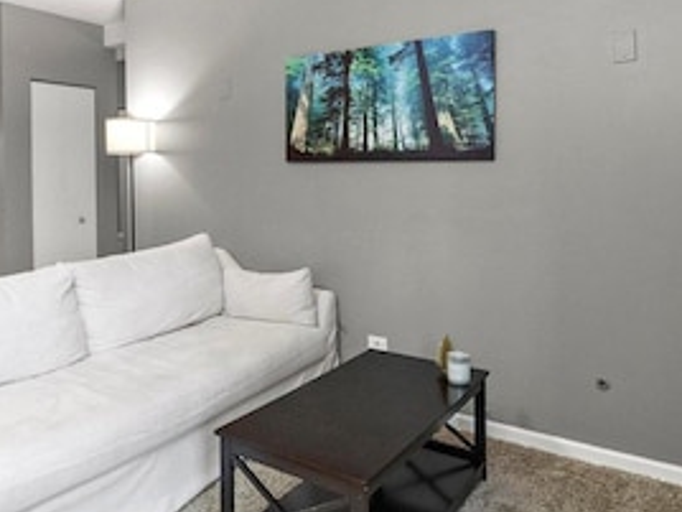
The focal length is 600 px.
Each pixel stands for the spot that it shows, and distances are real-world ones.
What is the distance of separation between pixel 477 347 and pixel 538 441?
463 mm

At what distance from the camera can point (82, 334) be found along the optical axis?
2.52 m

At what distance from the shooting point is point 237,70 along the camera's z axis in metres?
3.47

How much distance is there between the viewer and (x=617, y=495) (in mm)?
2409

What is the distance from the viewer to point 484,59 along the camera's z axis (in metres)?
2.66

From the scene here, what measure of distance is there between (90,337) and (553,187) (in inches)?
81.7

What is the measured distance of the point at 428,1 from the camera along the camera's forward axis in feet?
9.12

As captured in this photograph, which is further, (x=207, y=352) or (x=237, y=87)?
(x=237, y=87)

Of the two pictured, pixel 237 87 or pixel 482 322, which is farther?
pixel 237 87

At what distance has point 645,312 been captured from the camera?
8.13ft

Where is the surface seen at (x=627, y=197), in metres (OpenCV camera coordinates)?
(1.15, -0.26, 2.45)

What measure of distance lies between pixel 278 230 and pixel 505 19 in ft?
5.44

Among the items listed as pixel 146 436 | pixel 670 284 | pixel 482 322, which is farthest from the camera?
pixel 482 322

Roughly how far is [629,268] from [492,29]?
118 centimetres

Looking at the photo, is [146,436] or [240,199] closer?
[146,436]

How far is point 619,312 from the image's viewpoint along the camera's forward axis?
2.53m

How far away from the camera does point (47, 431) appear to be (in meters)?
1.84

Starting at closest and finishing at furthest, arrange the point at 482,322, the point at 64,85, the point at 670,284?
the point at 670,284 → the point at 482,322 → the point at 64,85

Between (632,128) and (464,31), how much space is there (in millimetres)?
850

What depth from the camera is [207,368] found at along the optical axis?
2402mm

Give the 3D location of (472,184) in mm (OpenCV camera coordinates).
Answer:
(603, -353, 2786)

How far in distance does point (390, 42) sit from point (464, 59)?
42 cm

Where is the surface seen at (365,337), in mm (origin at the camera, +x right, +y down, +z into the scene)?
(119, 395, 3220)
